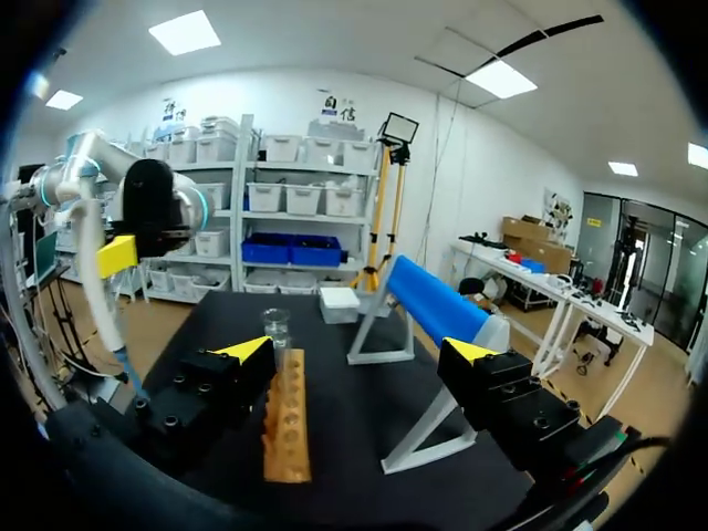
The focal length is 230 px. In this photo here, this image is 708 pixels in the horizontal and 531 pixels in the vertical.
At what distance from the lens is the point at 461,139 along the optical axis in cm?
252.6

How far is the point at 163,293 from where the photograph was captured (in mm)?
1757

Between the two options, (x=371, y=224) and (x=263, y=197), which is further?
(x=371, y=224)

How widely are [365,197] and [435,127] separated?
129.0 cm

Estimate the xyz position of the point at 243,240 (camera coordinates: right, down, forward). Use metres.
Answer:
(-1.034, -0.160, 1.925)

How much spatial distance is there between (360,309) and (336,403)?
346 mm

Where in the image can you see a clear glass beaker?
(274,328)

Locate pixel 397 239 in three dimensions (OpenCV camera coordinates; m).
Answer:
(0.444, -0.216, 2.645)

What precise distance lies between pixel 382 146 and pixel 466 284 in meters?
1.33

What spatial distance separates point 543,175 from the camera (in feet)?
9.79

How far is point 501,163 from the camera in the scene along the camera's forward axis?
107.48 inches

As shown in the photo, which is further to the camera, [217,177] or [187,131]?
[217,177]

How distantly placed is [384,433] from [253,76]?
3.01m

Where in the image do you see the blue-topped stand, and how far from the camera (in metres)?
(437, 304), 0.291 metres

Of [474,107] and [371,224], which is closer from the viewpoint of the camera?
[371,224]

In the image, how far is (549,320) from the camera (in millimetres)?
2265

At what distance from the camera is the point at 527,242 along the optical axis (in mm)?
2587

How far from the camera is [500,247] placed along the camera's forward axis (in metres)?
2.06

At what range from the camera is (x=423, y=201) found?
2594 millimetres
